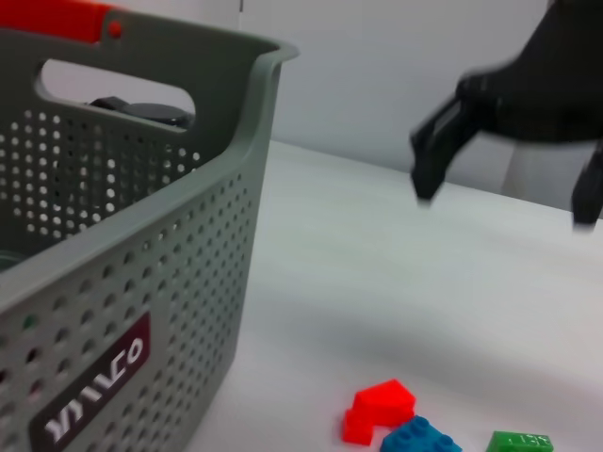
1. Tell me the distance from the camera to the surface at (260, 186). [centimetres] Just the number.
30.6
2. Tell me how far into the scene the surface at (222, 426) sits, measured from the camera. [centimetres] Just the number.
31.7
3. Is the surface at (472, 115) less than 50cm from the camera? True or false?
true
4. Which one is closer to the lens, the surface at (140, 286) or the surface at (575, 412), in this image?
surface at (140, 286)
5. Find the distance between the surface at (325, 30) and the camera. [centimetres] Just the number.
77.7
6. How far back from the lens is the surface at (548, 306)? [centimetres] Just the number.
49.2
